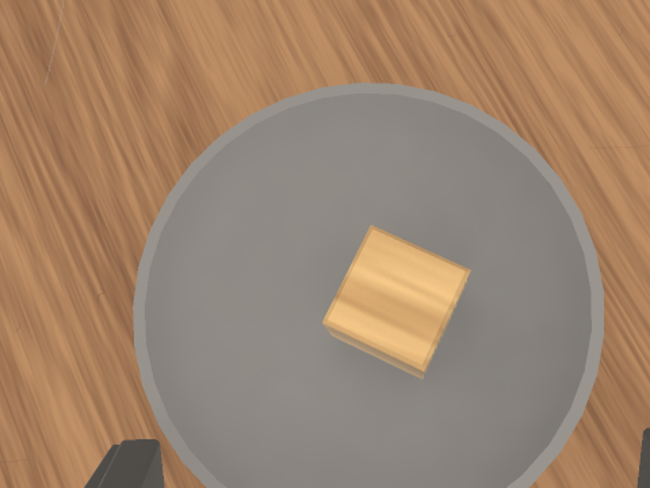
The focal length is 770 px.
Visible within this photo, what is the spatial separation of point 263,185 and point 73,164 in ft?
0.209

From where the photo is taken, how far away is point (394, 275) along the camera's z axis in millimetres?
187

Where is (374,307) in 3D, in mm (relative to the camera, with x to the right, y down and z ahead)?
(12, 15, 186)

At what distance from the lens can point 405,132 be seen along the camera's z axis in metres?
0.211

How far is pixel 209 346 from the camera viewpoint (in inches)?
8.20

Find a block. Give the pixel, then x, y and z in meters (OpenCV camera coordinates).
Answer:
[396,301], at (0.017, 0.014, 0.186)

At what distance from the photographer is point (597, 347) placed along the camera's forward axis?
0.591ft

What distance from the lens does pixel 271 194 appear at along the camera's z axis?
0.217m

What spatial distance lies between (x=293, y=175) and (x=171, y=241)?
39 millimetres

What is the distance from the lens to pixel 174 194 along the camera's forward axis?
201mm

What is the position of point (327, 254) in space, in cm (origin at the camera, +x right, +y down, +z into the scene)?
(0.1, 0.3, 21.9)

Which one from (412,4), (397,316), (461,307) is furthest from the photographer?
(412,4)

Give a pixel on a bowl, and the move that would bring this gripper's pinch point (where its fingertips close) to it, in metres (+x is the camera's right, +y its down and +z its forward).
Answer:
(286, 260), offset (-0.029, -0.048, 0.043)

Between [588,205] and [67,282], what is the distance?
0.153m

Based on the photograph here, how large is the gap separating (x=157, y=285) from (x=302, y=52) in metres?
0.088

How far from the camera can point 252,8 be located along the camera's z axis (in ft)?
0.805

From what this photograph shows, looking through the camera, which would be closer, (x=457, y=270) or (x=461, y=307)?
(x=457, y=270)

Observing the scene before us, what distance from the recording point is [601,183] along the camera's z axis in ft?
0.720

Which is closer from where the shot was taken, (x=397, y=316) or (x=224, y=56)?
(x=397, y=316)
